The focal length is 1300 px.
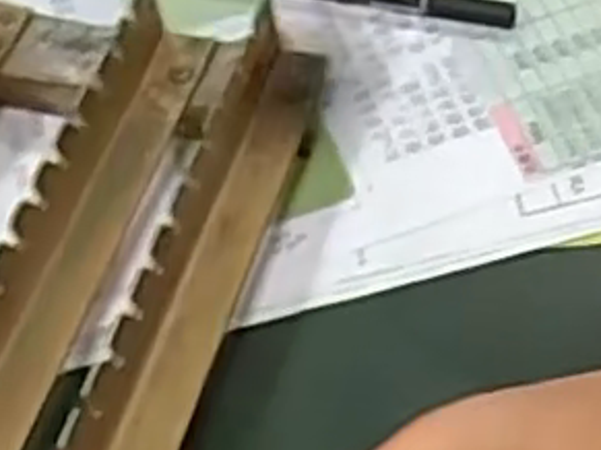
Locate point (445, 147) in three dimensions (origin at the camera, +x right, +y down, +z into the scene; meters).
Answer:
(0.050, -0.027, 0.449)

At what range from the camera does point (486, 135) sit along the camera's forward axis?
0.448 meters

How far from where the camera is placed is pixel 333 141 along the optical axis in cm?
45.7

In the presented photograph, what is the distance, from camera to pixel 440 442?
0.815 ft

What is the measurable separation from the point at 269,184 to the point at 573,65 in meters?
0.123

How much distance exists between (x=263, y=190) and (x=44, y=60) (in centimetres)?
10.0

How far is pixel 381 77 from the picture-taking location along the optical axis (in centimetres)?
46.9

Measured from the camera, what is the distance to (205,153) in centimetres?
40.5

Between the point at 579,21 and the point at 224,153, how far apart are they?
0.151 meters

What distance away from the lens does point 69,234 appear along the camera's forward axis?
16.22 inches

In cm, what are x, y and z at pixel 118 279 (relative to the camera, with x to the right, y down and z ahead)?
(-5.5, 1.6, 42.9)

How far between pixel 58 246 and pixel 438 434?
0.190 m

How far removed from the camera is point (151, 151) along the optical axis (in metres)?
0.441

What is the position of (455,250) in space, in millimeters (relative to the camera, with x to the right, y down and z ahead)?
(50, 9, 422)

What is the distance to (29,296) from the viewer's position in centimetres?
39.9

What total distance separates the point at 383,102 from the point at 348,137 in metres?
0.019

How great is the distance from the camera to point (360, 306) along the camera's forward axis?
1.382 ft

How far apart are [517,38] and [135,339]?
0.602 ft
